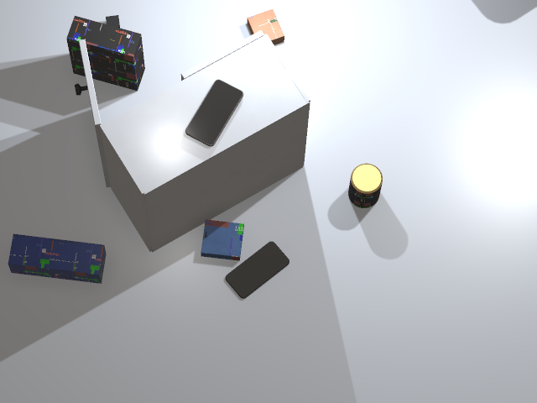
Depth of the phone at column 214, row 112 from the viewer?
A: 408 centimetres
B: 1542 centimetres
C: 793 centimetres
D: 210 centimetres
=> A
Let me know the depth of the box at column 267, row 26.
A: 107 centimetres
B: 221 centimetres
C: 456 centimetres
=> C
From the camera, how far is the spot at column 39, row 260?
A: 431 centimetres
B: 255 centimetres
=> A
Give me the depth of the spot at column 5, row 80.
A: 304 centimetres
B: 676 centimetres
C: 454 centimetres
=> C
